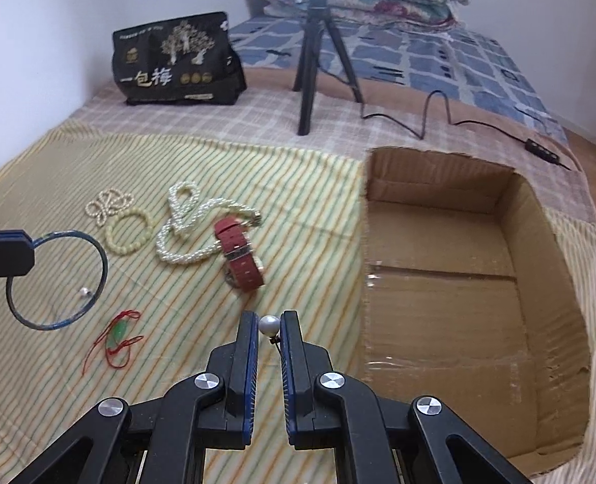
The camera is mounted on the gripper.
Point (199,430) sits 6.4 centimetres from the camera.
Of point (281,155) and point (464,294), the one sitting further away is point (281,155).
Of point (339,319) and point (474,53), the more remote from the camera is point (474,53).
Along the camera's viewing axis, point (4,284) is 24.0 centimetres out.
